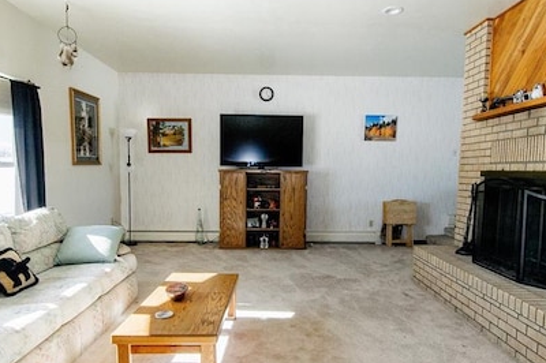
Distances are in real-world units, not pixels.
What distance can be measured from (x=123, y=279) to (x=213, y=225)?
118 inches

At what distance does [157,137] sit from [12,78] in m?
2.69

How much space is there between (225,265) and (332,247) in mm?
1809

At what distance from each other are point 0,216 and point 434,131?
18.7 feet

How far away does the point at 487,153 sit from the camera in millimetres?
3712

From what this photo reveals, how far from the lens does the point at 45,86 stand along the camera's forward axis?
3.99 metres

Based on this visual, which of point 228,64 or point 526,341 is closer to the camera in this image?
point 526,341

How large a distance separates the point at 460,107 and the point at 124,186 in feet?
17.4

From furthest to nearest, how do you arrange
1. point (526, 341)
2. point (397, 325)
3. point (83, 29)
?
point (83, 29) > point (397, 325) > point (526, 341)

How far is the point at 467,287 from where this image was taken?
311 cm

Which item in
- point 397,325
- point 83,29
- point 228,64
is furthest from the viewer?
point 228,64

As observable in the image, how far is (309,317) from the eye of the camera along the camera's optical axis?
10.2ft

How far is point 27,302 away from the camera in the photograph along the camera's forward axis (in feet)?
7.65

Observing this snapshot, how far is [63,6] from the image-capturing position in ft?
11.4

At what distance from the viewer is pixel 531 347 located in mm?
2323

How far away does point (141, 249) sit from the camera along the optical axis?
18.5 feet

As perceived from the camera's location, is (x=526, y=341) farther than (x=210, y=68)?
No

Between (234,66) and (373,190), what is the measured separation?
278cm

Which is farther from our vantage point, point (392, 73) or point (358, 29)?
point (392, 73)

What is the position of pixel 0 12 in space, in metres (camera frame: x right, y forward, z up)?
(-2.19, 3.30, 1.34)

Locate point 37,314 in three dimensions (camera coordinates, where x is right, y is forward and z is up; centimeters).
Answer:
(-128, 212, -73)

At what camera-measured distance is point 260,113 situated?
6.13 m

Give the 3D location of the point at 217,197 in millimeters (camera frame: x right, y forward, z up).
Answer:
(-858, 6188, -256)
